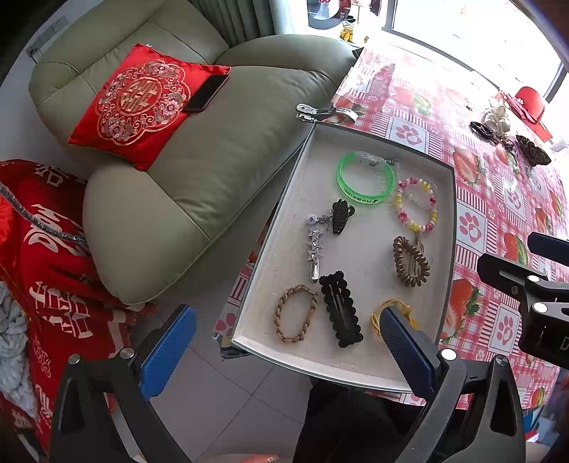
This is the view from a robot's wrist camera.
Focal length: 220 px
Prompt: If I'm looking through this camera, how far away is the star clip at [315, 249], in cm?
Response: around 24.3 cm

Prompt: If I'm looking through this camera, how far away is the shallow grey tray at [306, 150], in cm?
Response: around 26.6 cm

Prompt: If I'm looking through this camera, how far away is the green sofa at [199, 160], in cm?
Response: around 43.6 cm

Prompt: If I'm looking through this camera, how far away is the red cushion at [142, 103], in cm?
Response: around 42.2 cm

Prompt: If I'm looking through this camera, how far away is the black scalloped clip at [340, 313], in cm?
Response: around 21.7 cm

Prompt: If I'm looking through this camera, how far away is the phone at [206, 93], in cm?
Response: around 48.8 cm

